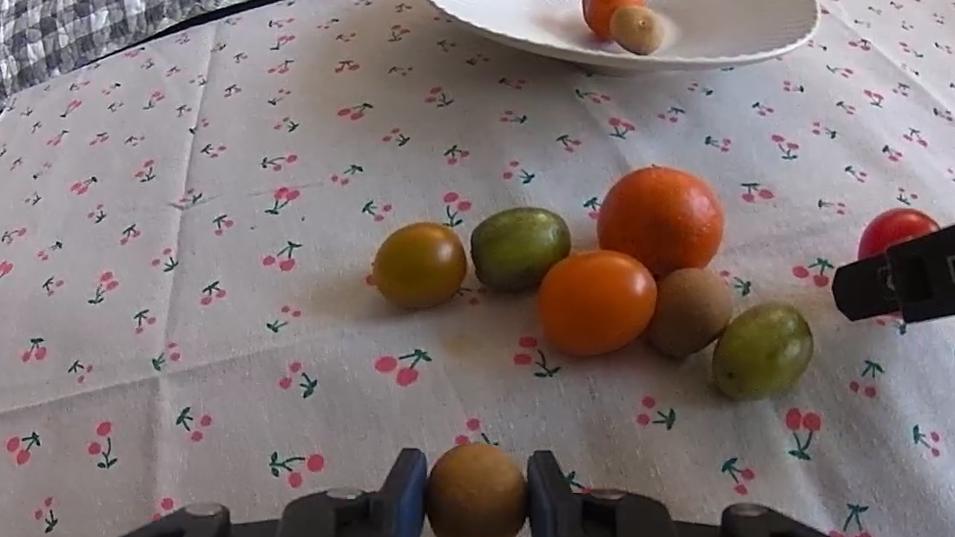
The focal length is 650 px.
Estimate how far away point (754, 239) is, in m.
0.231
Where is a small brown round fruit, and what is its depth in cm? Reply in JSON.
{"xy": [474, 502], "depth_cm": 13.7}
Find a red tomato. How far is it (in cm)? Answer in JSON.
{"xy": [899, 225], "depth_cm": 18.1}
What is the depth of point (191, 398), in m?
0.208
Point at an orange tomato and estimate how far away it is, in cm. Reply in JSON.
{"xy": [595, 306], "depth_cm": 19.1}
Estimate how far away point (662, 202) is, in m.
0.199
